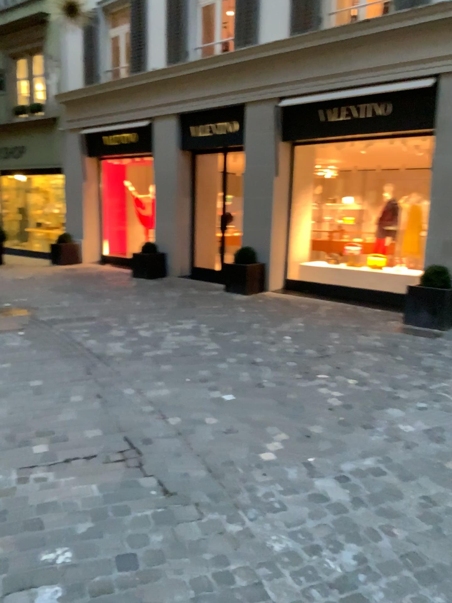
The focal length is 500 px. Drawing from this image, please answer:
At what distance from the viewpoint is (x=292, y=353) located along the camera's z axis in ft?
15.9

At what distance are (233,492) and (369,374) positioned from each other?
2181mm

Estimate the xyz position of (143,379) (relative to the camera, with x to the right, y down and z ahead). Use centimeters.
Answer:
(-66, 68, 405)

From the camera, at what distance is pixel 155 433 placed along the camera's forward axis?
3.07 metres

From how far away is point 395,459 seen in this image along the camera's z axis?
9.13 feet

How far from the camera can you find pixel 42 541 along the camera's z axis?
202 cm

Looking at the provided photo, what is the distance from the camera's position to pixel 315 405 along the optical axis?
3.56 meters

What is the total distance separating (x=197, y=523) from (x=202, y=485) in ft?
1.01

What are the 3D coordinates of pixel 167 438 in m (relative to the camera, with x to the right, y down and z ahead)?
(-0.35, 0.86, 3.01)

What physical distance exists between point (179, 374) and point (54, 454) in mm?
1563

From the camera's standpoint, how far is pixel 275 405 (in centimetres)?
355

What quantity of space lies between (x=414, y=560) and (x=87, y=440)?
6.00 ft

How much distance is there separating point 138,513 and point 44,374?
214cm

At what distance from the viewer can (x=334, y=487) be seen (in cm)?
248

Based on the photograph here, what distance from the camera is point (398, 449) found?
9.51 ft

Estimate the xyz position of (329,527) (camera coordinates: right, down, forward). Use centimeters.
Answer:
(45, 100, 217)

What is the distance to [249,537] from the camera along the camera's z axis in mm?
2098
